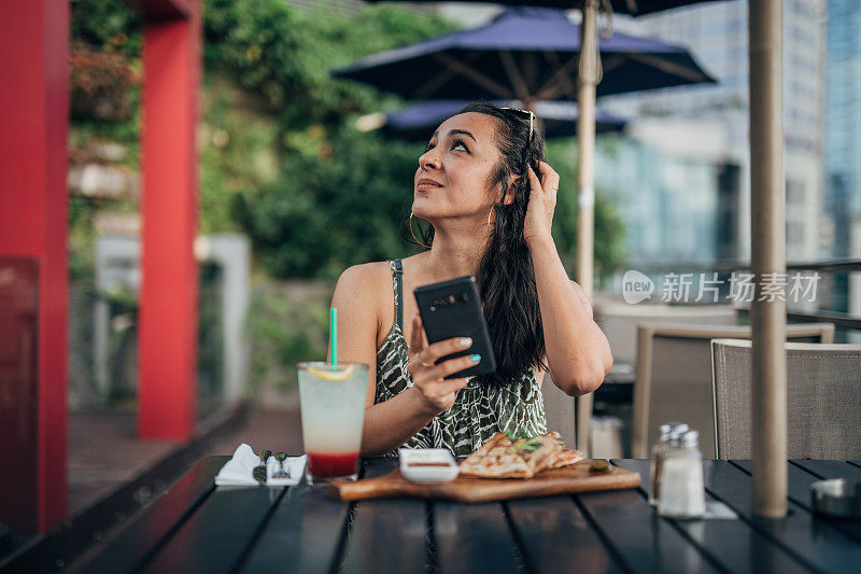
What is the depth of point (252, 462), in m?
1.182
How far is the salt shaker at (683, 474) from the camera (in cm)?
101.0
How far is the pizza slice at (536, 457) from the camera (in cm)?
118.7
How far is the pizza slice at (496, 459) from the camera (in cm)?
114.1
